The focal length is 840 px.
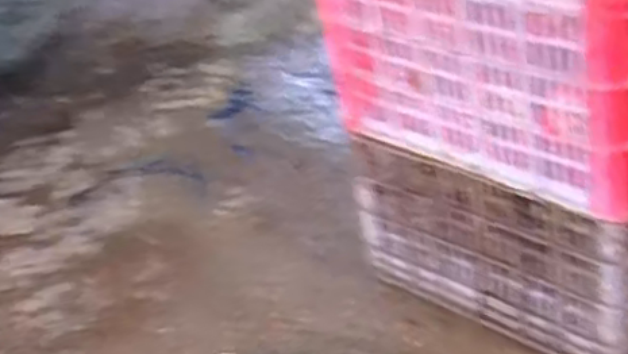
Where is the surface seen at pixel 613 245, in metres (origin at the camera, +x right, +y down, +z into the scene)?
(0.376, 0.085, 1.014)

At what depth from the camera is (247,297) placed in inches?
57.81

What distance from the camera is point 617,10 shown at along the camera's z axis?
2.763 feet

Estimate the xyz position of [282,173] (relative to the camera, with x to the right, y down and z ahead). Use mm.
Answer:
(-56, -5, 1723)

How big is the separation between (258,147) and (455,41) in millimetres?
956

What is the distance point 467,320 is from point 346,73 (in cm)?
40.8

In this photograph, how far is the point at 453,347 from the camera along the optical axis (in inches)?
47.80

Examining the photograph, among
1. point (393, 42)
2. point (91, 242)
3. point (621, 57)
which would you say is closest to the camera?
point (621, 57)

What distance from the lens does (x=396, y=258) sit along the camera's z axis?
137.0cm

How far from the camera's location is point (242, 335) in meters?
1.355

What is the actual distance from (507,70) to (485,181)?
200 millimetres

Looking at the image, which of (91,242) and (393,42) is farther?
(91,242)

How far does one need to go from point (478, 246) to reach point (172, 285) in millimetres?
566

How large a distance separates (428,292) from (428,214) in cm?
13.3

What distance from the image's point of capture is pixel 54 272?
1.604m

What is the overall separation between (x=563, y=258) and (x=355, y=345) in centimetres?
32.6

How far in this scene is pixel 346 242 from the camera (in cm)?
151.8

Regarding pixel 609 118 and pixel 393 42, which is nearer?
pixel 609 118

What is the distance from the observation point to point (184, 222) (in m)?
1.699

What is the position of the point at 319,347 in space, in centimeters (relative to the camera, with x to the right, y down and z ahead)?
(1.0, 25.0, 123.3)

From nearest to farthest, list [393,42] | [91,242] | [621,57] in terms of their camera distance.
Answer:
[621,57]
[393,42]
[91,242]

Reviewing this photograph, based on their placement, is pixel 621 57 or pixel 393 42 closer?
pixel 621 57

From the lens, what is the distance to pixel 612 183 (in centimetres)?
95.1
